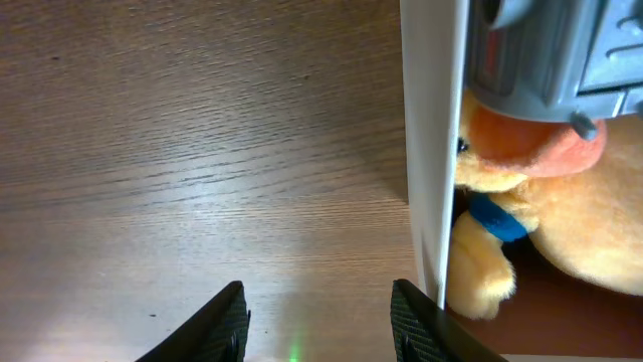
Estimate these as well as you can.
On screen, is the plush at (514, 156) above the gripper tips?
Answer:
yes
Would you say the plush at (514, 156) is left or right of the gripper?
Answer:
right
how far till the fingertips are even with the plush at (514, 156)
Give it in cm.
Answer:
1.2 centimeters
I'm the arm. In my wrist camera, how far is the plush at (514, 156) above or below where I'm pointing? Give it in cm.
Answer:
up by 3.9 centimeters
